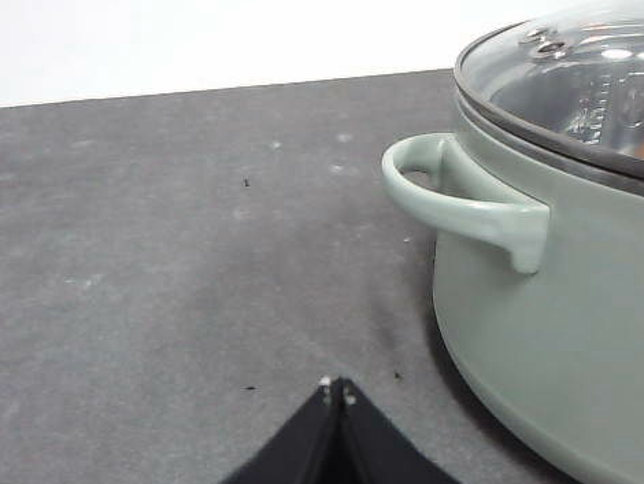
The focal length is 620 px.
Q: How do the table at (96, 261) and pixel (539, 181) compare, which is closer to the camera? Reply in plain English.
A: Should be pixel (539, 181).
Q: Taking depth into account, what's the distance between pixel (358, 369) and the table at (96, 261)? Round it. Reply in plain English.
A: Just about 21 cm.
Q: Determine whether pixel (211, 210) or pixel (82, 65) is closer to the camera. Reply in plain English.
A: The nearer one is pixel (211, 210).
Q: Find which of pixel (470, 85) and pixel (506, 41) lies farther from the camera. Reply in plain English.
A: Looks like pixel (506, 41).
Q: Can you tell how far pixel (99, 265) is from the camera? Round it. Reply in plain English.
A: The camera is 42 cm from pixel (99, 265).
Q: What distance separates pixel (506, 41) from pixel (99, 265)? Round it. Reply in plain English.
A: 29 cm or so.
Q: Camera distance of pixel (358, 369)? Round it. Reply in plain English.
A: Close to 31 cm.
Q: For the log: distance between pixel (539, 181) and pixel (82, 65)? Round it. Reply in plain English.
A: Around 66 cm.
